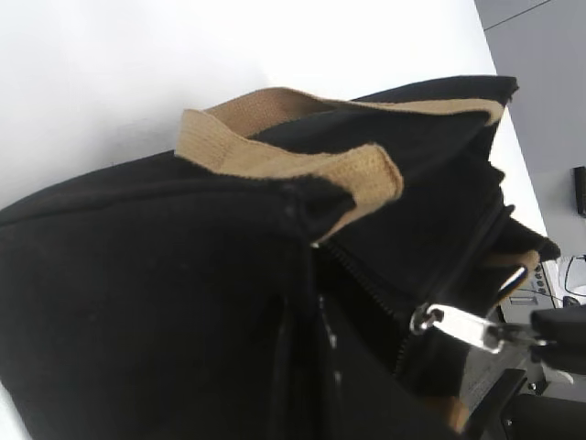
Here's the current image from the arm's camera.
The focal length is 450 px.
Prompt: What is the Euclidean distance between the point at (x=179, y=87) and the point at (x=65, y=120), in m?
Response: 0.087 metres

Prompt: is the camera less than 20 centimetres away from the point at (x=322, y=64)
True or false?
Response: False

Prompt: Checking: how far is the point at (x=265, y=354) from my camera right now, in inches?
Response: 3.4 inches

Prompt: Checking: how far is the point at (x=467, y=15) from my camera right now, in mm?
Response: 641 millimetres

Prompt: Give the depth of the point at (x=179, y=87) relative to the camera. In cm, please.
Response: 34.5 centimetres

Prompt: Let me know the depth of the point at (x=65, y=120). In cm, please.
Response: 29.2 centimetres

